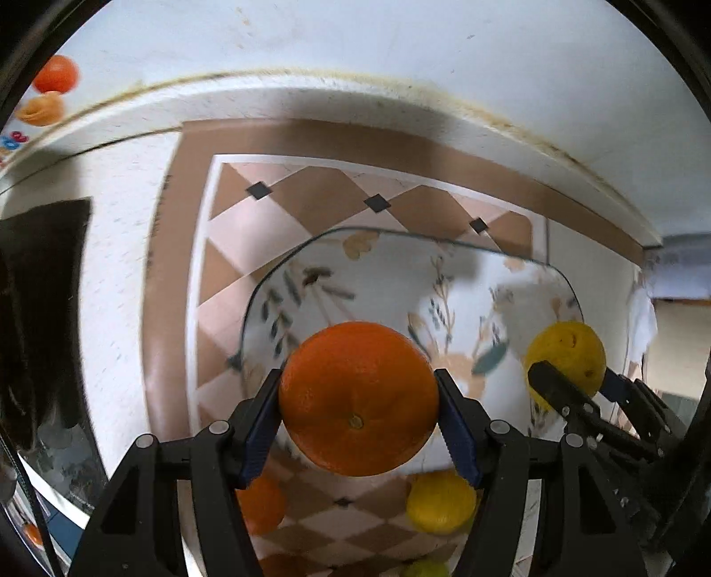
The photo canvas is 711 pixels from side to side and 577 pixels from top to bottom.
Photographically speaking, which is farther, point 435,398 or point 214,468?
point 435,398

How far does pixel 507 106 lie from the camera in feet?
0.43

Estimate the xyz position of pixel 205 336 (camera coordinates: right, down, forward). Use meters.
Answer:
(-0.105, 0.024, 0.167)

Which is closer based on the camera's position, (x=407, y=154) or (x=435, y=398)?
(x=435, y=398)

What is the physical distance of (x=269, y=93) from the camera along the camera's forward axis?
135 mm

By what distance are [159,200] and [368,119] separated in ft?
0.55

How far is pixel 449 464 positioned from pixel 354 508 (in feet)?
0.31

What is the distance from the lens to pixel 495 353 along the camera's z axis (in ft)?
0.63

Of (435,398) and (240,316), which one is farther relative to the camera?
(240,316)

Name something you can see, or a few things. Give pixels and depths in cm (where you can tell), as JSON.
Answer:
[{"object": "lemon", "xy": [439, 501], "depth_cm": 15.3}, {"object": "white floral plate", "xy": [311, 266], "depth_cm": 15.8}, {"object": "brown checkered mat", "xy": [266, 213], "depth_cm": 17.1}, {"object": "white wall", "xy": [401, 45]}]

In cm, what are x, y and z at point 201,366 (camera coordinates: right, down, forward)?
(-11.1, 4.6, 16.7)

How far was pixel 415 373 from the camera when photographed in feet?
0.29

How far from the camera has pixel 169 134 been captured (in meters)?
0.15

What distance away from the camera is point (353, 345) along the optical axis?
0.294 ft

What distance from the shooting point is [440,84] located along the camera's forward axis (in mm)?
131

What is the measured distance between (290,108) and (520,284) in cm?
21.5

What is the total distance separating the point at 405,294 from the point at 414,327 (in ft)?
0.08

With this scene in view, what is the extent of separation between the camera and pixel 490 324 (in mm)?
191
